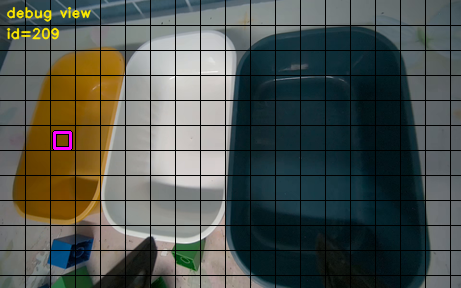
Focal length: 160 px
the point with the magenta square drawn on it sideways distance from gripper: Left 29.9 centimeters
